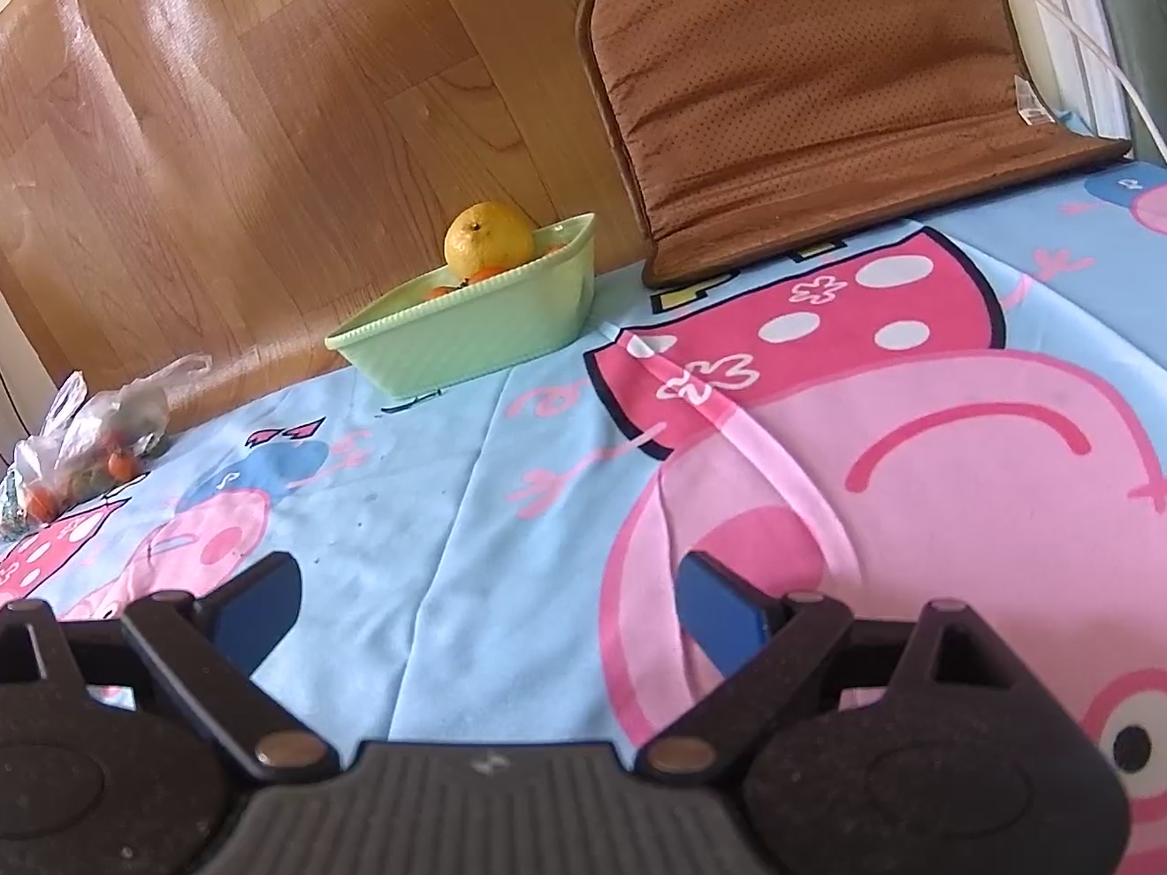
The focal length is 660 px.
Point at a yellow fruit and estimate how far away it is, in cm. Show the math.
Pixel: (489, 234)
Endpoints: (443, 249), (531, 227)
Span in the image = √((531 − 443)² + (249 − 227)²) = 91 px
Real span ≈ 6.6 cm
Distance from the camera = focal length × real span ÷ span in the image = 660 × 6.6 ÷ 91 = 47.9 cm
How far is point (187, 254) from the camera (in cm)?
61.8
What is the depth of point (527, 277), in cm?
34.6
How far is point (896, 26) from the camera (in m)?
0.38
